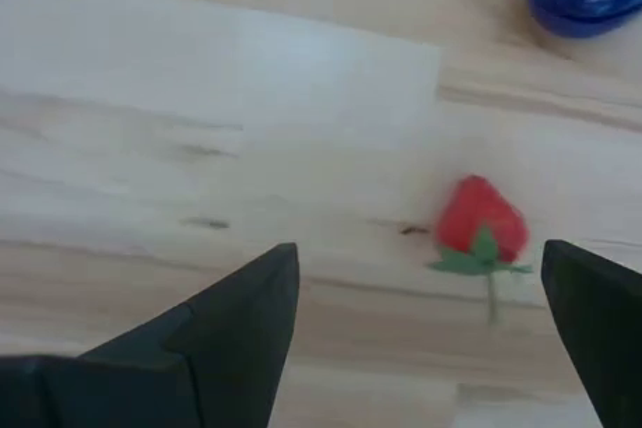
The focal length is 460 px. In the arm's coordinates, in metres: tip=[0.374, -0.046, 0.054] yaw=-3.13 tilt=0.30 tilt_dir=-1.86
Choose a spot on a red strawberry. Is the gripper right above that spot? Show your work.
Red strawberry: at (480, 223)
Spot straight below the gripper: (391, 215)
Error right in the image ≈ 0.027 m
Error up in the image ≈ 0.002 m
Image right, in the arm's axes = (cos(yaw), sin(yaw)) = (cos(-3.13), sin(-3.13)) = (-1.000, -0.012)
Image up, in the arm's axes = (-sin(yaw), cos(yaw)) = (0.012, -1.000)
Move = error right × image right + error up × image up = 0.027 × (-1.000, -0.012) + 0.002 × (0.012, -1.000) = (-0.027, -0.002) m
New position = tip + move = (0.374, -0.046) + (-0.027, -0.002) = (0.347, -0.048) m
Length of the move = √((-0.027)² + (-0.002)²) = 0.027 m
Lined up (within 0.02 m)? 0.027 ≥ 0.02, so no
